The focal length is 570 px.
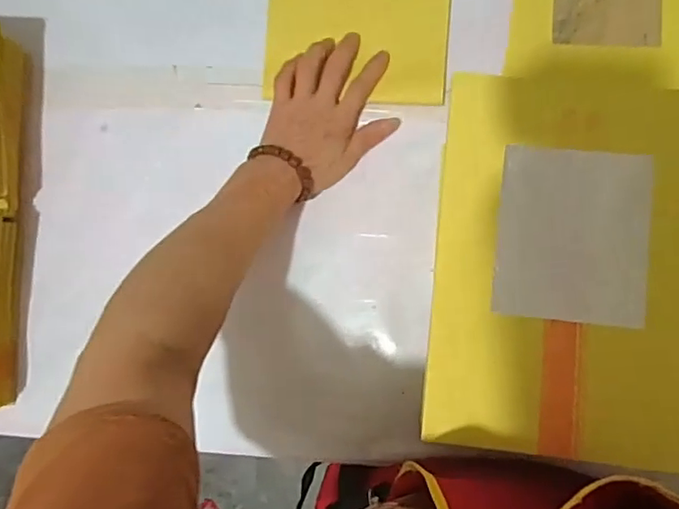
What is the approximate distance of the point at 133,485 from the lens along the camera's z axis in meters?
0.23

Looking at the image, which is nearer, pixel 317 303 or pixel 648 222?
pixel 648 222

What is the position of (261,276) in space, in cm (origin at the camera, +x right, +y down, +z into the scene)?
(-6.4, 1.8, 47.4)

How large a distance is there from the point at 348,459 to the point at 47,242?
336 millimetres

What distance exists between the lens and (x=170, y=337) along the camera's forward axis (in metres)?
0.32

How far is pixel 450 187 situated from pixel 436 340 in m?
0.10

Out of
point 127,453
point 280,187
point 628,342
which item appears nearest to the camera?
point 127,453

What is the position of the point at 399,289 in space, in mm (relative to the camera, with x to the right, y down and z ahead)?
(54, 30, 501)

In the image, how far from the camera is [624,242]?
0.34m

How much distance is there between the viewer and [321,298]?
49.3 cm

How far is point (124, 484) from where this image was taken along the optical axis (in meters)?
0.23

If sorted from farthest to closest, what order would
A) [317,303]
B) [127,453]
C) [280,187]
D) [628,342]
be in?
[317,303] > [280,187] > [628,342] > [127,453]

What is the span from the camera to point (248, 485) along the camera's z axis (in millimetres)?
1412

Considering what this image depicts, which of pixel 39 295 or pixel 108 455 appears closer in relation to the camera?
pixel 108 455

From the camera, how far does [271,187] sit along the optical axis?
1.439 ft

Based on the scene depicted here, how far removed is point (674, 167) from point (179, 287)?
304mm

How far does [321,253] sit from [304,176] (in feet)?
0.24

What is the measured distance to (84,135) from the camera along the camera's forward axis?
0.54 metres

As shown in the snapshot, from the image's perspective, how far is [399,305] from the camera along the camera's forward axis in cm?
49.9

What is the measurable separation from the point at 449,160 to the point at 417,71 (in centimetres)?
17.6

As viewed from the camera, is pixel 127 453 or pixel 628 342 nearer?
pixel 127 453

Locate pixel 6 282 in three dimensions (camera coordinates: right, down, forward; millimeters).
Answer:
(-293, 24, 516)

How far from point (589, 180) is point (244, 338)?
287mm
